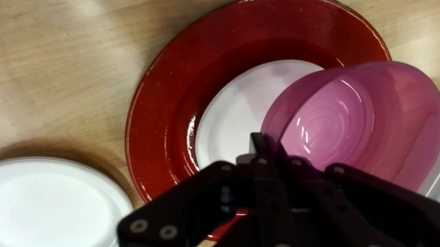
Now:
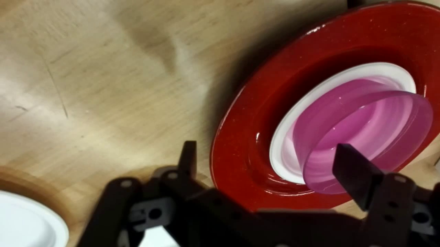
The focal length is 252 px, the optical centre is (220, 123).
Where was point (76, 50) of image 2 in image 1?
out of view
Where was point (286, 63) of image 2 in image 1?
[219, 33]
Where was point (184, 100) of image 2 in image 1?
[113, 56]
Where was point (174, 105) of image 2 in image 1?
[102, 59]
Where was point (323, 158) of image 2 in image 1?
hidden
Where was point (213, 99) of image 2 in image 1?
[146, 64]
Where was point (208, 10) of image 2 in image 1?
out of view
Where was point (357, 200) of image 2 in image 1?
on the gripper
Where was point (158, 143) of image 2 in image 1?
[77, 101]
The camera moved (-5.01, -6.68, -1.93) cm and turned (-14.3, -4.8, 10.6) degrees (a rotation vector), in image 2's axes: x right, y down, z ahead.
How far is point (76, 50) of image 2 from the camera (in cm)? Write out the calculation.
In image 1: out of view, so can't triangulate
Depth ~ 16.4 cm
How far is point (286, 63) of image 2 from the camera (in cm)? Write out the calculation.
In image 1: (219, 33)
Lens distortion: small
Corrected for the turn = (219, 33) rotated by (14.3, 4.8, -10.6) degrees = (216, -46)
Disparity in y = -46 - 63 = -109 px
Pixels from centre = -46 - 123 = -169 px
Depth = (focal length * move down - pixels from centre * move ahead) / disparity = (252 * (-6.68) - (-169) * (-1.93)) / (-109) = (-1683.36 - 326.17) / (-109) = -2009.53 / (-109) = 18.4 cm
